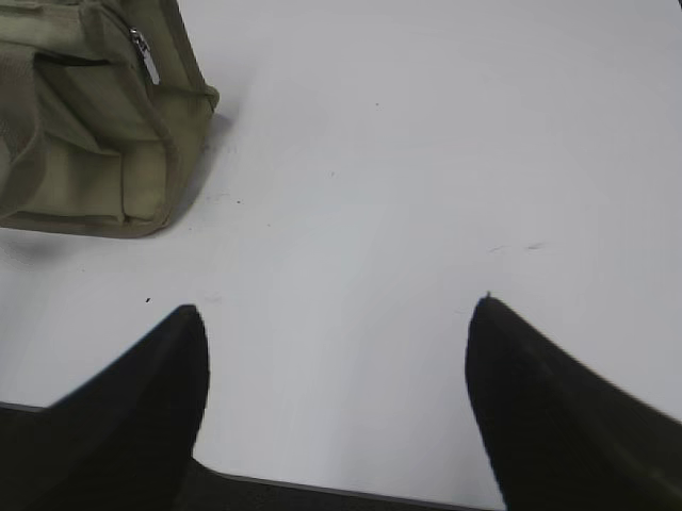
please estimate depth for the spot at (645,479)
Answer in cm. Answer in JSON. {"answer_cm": 5.8}
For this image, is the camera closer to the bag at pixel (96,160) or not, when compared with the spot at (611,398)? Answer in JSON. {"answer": false}
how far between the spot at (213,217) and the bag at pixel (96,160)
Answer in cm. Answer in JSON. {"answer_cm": 9.8}
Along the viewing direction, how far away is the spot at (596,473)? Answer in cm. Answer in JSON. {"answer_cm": 6.6}
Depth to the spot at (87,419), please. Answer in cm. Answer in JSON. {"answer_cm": 7.6}
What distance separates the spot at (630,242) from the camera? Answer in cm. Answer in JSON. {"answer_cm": 41.7}
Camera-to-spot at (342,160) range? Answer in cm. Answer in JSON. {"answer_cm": 47.1}
